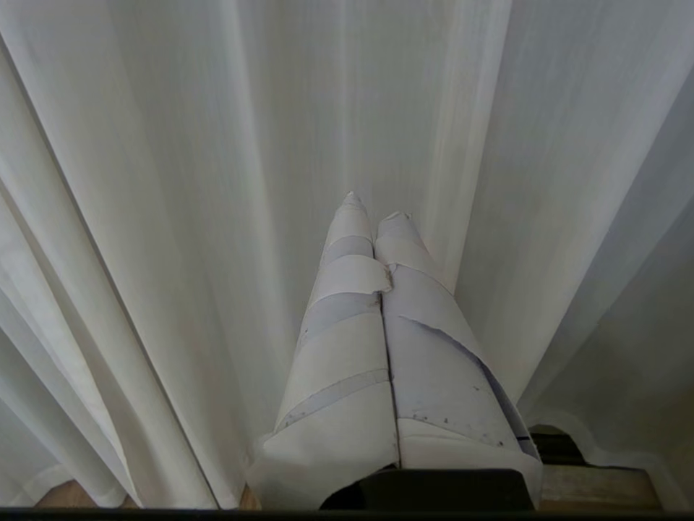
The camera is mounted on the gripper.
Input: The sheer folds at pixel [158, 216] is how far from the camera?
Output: around 54.0 centimeters
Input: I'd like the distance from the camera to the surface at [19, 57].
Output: around 38.6 centimeters
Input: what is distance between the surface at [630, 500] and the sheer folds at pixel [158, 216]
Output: around 103.7 centimeters
